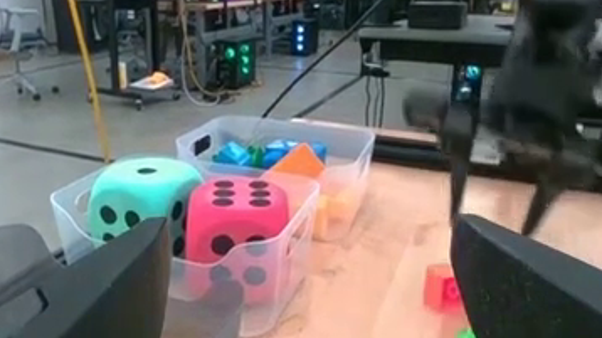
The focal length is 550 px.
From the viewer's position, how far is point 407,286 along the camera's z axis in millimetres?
478

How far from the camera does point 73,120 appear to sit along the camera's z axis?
3.633 metres

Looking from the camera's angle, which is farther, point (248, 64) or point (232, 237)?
point (248, 64)

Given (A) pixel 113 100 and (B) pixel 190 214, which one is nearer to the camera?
(B) pixel 190 214

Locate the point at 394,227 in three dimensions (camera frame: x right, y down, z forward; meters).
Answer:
(0.096, 0.061, 0.586)

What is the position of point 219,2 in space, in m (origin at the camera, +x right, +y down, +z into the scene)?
(-0.671, -1.362, 4.350)

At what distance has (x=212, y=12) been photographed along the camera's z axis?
4502mm

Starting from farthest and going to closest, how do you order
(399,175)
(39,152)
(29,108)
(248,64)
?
(248,64)
(29,108)
(39,152)
(399,175)

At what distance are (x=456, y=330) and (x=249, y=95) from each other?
4.009 metres

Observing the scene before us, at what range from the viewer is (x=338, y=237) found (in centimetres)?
54.9

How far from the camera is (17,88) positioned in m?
4.364

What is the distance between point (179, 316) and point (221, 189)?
141 millimetres

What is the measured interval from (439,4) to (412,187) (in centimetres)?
59.8

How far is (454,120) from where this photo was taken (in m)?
0.433

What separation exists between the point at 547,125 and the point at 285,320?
0.242 m

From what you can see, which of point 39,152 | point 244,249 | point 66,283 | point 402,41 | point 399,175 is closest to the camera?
point 66,283

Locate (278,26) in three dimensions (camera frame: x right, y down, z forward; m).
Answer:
(-0.229, -1.397, 5.255)

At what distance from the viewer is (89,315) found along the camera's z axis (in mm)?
67

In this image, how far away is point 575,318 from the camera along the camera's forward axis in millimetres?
75

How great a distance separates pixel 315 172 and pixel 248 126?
13.9 cm

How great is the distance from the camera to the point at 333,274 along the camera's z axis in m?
0.494

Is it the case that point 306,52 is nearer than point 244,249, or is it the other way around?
point 244,249
